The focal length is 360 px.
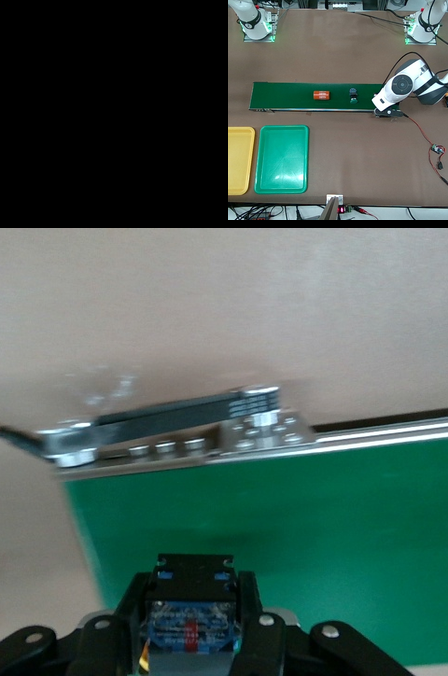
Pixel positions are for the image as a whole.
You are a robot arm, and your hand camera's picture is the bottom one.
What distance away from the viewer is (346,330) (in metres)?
0.220

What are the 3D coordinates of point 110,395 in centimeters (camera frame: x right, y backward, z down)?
(-7.4, -23.5, -3.7)

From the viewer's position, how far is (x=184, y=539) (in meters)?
0.192

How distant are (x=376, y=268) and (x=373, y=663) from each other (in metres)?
0.203

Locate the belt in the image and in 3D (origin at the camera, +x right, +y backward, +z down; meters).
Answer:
(187, 419), at (-0.019, -0.189, -0.017)

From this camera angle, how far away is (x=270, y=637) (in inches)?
4.16

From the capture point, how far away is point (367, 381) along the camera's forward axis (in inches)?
9.07

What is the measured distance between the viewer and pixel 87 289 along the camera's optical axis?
0.213 metres

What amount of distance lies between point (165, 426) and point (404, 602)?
165mm

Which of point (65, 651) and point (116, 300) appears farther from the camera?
point (116, 300)

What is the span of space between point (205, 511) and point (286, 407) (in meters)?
0.093

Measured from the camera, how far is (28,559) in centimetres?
28.0

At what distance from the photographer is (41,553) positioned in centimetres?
27.8

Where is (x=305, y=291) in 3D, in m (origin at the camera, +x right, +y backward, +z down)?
(0.048, -0.213, -0.094)

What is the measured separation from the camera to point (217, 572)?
147mm

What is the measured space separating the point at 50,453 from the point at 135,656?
104mm

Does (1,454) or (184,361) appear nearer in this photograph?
(184,361)

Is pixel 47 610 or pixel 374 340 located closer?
pixel 374 340
